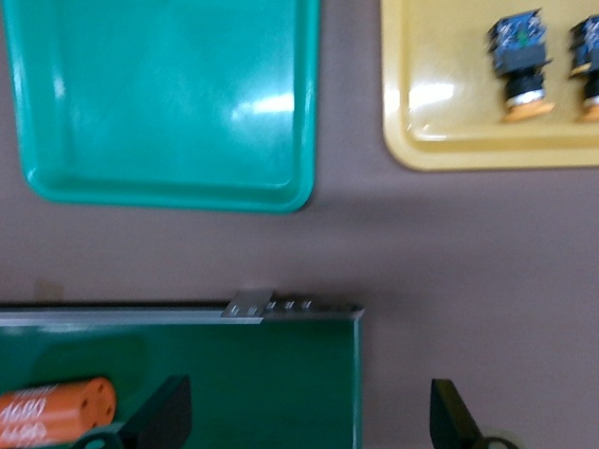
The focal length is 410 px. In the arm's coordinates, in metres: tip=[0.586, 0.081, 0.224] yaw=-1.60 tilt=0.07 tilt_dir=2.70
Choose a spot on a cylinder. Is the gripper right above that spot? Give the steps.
Cylinder: at (46, 415)
Spot straight below the gripper: (334, 260)
Offset right in the picture ≈ -0.220 m
Offset up in the picture ≈ -0.097 m
Picture right, in the arm's axes = (cos(yaw), sin(yaw)) = (cos(-1.60), sin(-1.60)) = (-0.029, -1.000)
Picture up, in the arm's axes = (-sin(yaw), cos(yaw)) = (1.000, -0.029)
Move = offset right × picture right + offset up × picture up = -0.220 × (-0.029, -1.000) + (-0.097) × (1.000, -0.029) = (-0.091, 0.223) m
Goal = tip + move = (0.586, 0.081) + (-0.091, 0.223) = (0.495, 0.304) m
Length of the move = √((-0.091)² + 0.223²) = 0.241 m
Lined up (within 0.02 m)? 0.241 ≥ 0.02, so no
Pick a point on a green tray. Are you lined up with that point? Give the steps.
Green tray: at (163, 94)
Spot straight below the gripper: (334, 260)
Offset right in the picture ≈ -0.147 m
Offset up in the picture ≈ 0.152 m
Picture right, in the arm's axes = (cos(yaw), sin(yaw)) = (cos(-1.60), sin(-1.60)) = (-0.029, -1.000)
Picture up, in the arm's axes = (-sin(yaw), cos(yaw)) = (1.000, -0.029)
Move = offset right × picture right + offset up × picture up = -0.147 × (-0.029, -1.000) + 0.152 × (1.000, -0.029) = (0.156, 0.143) m
Goal = tip + move = (0.586, 0.081) + (0.156, 0.143) = (0.742, 0.224) m
Length of the move = √(0.156² + 0.143²) = 0.212 m
Lined up (within 0.02 m)? 0.212 ≥ 0.02, so no
